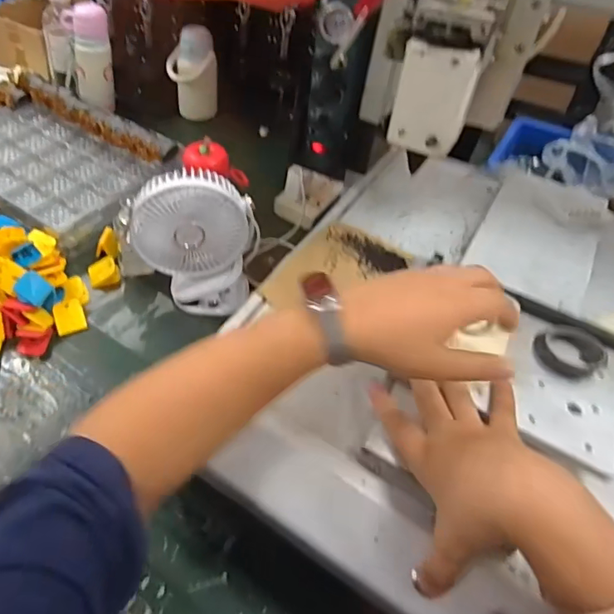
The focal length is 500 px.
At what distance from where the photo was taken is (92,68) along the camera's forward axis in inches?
37.56

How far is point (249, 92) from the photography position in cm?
106.0

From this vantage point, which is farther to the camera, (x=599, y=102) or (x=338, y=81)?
(x=599, y=102)

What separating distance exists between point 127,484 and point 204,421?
62mm

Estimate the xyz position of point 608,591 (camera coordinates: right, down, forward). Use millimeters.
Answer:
(153, 146, 312)

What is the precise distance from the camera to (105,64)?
956 mm

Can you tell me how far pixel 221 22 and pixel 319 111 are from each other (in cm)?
56.3

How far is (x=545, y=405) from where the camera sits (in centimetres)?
45.0

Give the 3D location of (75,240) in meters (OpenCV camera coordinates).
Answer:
(-0.357, -0.103, 0.717)

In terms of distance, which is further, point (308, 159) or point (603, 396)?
point (308, 159)

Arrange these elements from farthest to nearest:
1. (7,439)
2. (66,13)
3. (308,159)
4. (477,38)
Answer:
(66,13) > (308,159) > (7,439) > (477,38)

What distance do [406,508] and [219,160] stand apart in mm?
496

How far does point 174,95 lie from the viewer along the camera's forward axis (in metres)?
1.031

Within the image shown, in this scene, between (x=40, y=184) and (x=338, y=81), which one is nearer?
(x=338, y=81)

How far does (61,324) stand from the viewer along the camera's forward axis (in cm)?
63.8

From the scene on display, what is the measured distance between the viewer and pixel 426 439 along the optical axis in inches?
16.01

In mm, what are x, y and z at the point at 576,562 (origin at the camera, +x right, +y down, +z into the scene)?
(141, 135, 318)

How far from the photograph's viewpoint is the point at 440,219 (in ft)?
2.210

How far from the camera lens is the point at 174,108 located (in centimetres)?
105.5

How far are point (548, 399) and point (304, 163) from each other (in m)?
0.445

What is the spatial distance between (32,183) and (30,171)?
44mm

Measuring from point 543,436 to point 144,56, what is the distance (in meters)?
1.005

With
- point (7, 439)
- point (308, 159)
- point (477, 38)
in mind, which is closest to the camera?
point (477, 38)
